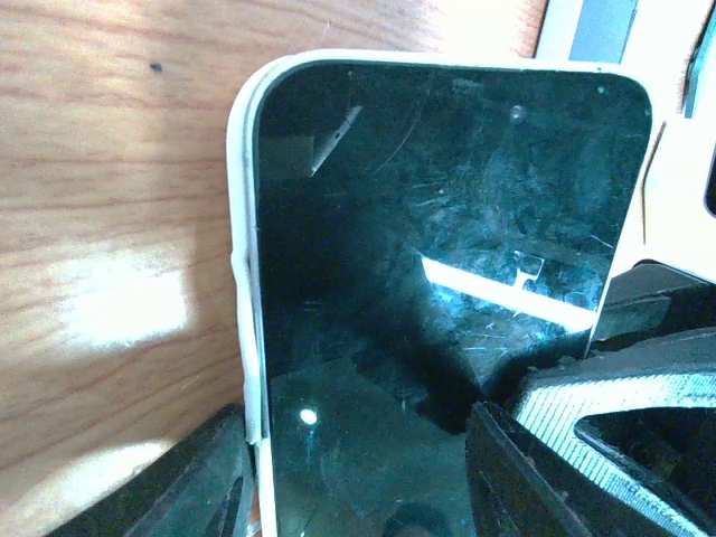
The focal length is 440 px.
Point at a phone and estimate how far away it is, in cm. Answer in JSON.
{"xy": [431, 204], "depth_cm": 8.7}
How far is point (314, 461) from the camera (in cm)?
10.0
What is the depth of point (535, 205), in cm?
9.4
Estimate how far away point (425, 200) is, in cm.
8.6
